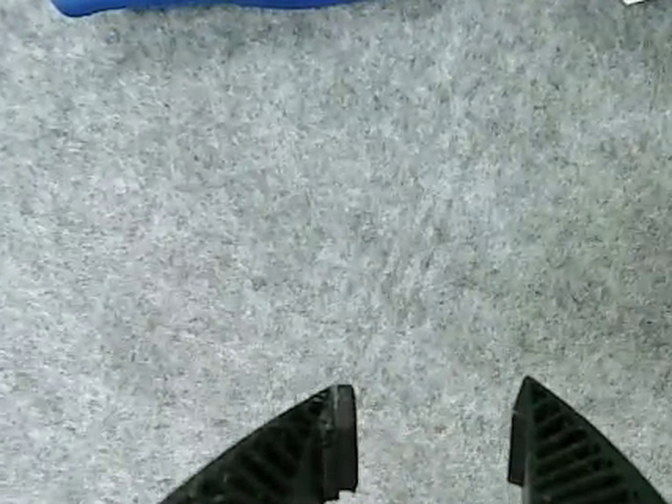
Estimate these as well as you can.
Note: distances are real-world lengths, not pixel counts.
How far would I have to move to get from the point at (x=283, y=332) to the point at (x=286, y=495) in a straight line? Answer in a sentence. Measured point to point, the point at (x=283, y=332) and the point at (x=286, y=495) are 0.114 m apart.
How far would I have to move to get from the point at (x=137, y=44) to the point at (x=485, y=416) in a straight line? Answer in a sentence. Measured point to point, the point at (x=137, y=44) and the point at (x=485, y=416) are 0.146 m apart.
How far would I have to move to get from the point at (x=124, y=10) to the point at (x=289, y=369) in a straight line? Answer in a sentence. Measured point to point, the point at (x=124, y=10) and the point at (x=289, y=369) are 0.112 m apart.
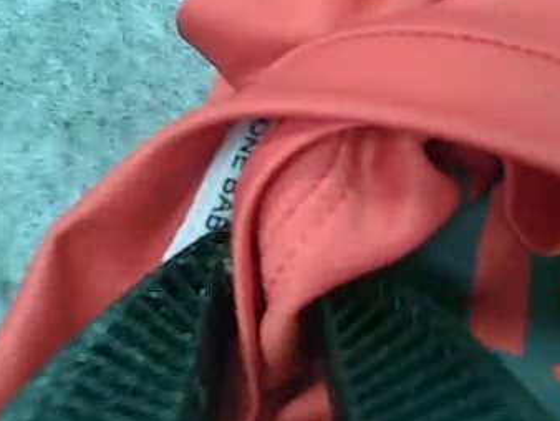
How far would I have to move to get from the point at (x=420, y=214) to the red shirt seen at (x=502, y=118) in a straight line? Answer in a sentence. Measured point to point, the point at (x=420, y=214) and the red shirt seen at (x=502, y=118) are 0.020 m apart.
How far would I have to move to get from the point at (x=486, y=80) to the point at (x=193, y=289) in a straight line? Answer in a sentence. Measured point to point, the point at (x=486, y=80) and the point at (x=193, y=289) are 0.053 m apart.
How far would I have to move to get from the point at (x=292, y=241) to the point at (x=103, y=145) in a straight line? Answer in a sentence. Measured point to point, the point at (x=292, y=241) and the point at (x=103, y=145) are 0.061 m apart.
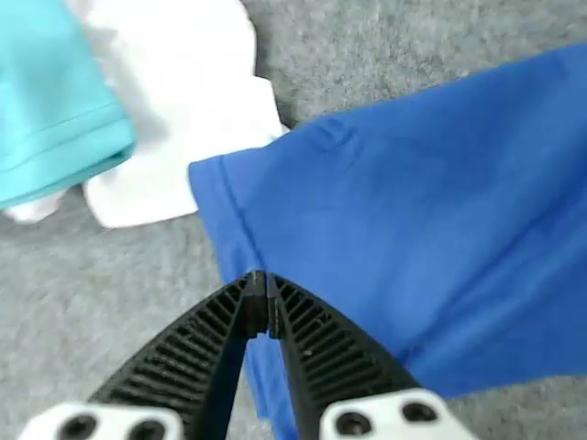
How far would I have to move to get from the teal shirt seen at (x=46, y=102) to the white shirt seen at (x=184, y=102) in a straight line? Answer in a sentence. Measured point to point, the teal shirt seen at (x=46, y=102) and the white shirt seen at (x=184, y=102) are 0.062 m apart.
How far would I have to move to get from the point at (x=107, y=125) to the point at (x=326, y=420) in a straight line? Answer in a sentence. Measured point to point, the point at (x=107, y=125) and the point at (x=326, y=420) are 0.138 m apart.
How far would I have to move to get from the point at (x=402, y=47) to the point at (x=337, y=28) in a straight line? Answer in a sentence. Measured point to point, the point at (x=402, y=47) and the point at (x=337, y=28) are 0.031 m apart.
